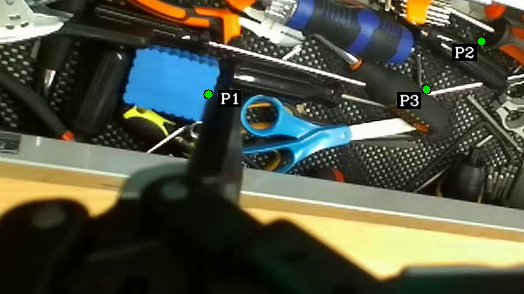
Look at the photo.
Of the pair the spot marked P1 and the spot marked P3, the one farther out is the spot marked P3.
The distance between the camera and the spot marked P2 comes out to 53.1 centimeters.
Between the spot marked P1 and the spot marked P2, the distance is 24.3 centimeters.
